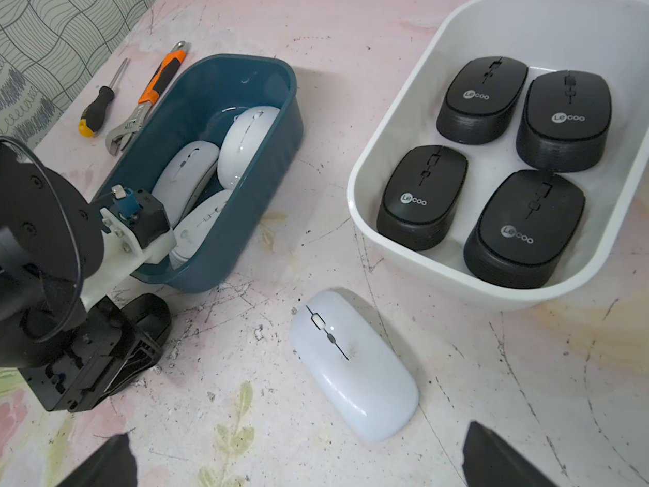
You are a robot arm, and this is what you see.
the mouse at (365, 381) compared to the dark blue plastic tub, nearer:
The mouse.
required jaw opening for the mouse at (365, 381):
5.6 cm.
